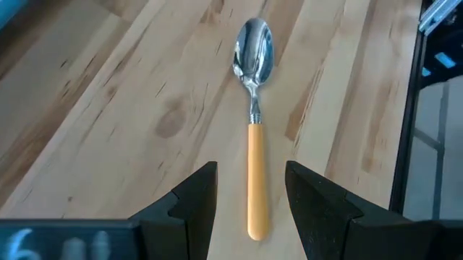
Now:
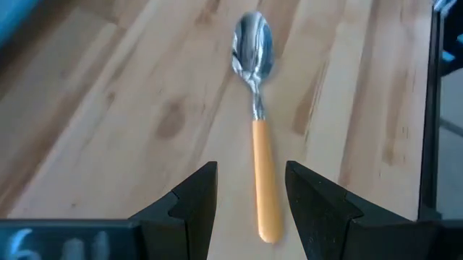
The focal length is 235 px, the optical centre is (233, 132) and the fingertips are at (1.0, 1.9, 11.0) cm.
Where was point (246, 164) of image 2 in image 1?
[239, 166]
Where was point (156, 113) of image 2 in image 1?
[156, 111]
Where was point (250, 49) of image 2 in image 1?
[252, 55]
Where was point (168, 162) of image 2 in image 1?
[165, 161]
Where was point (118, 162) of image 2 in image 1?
[115, 159]
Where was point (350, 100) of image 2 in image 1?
[339, 109]
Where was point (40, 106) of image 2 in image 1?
[39, 96]
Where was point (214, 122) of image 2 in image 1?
[212, 123]
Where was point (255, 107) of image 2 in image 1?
[251, 110]
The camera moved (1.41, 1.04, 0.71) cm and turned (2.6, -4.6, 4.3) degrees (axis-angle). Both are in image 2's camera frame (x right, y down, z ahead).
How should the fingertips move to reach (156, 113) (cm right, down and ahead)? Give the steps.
Same point in image 1: (156, 111)
Lens distortion: small
Without the rotation = (156, 111) rotated by (-2.6, 4.6, -4.3) degrees = (176, 127)
Disparity in x = 176 - 156 = 20 px
Pixels from centre = 176 - 233 = -57 px
Depth = (focal length · move right - pixels from centre · move ahead) / disparity = (235 · 1.41 - (-57) · 0.71) / 20 = (331.35 - (-40.47)) / 20 = 371.82 / 20 = 18.6 cm
Right of the camera = (x - centre x) · depth / focal length = (156 - 233) · 18.6 / 235 = -6.1 cm
Down from the camera = (y - centre y) · depth / focal length = (113 - 132) · 18.6 / 235 = -1.5 cm
From the fingertips = (right, down, depth) - fingertips = (-6.1, -1.5, 18.6) - (1.0, 1.9, 11.0) = (-7.1, -3.4, 7.6) cm
Is that point where the fingertips would close? no
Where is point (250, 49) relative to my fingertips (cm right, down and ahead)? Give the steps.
Same point in image 1: (252, 55)
Lens distortion: small
Without the rotation = (252, 55) rotated by (-2.6, 4.6, -4.3) degrees = (265, 64)
Disparity in x = 265 - 250 = 15 px
Pixels from centre = 265 - 233 = 32 px
Depth = (focal length · move right - pixels from centre · move ahead) / disparity = (235 · 1.41 - 32 · 0.71) / 15 = (331.35 - 22.72) / 15 = 308.63 / 15 = 20.6 cm
Right of the camera = (x - centre x) · depth / focal length = (250 - 233) · 20.6 / 235 = 1.5 cm
Down from the camera = (y - centre y) · depth / focal length = (49 - 132) · 20.6 / 235 = -7.3 cm
From the fingertips = (right, down, depth) - fingertips = (1.5, -7.3, 20.6) - (1.0, 1.9, 11.0) = (0.5, -9.2, 9.6) cm
Is that point where the fingertips would close? no
